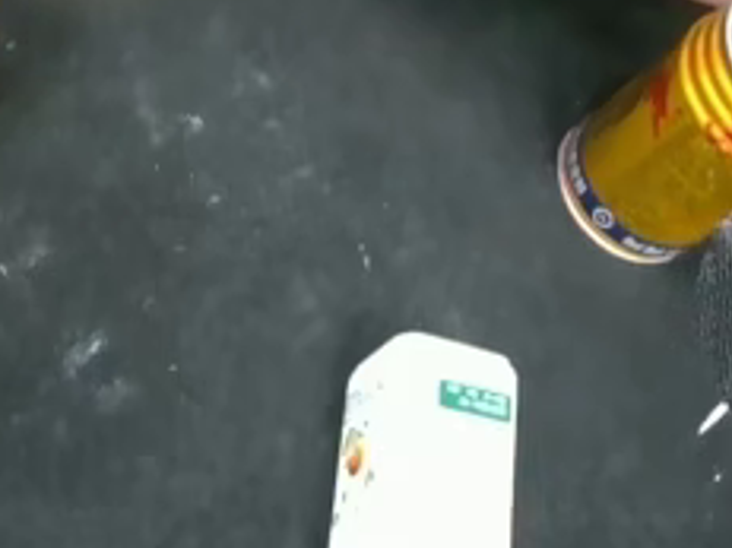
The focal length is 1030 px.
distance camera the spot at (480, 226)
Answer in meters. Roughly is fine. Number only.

0.39

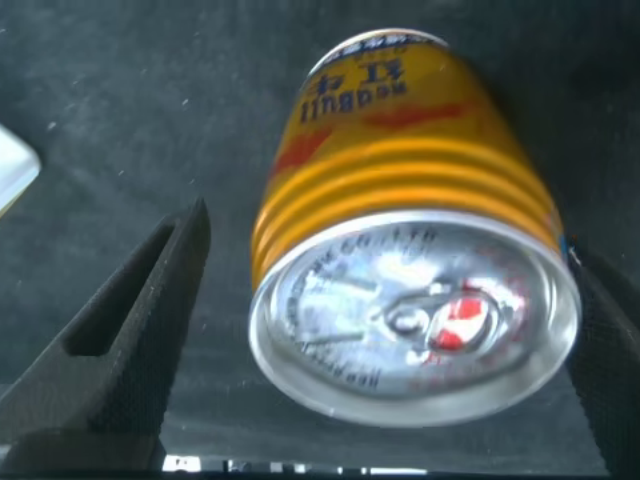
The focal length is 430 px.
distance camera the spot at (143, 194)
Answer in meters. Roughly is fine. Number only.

0.17

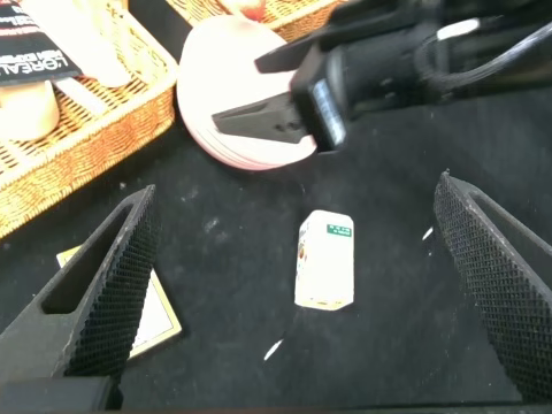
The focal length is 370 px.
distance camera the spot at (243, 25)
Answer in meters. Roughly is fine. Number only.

0.35

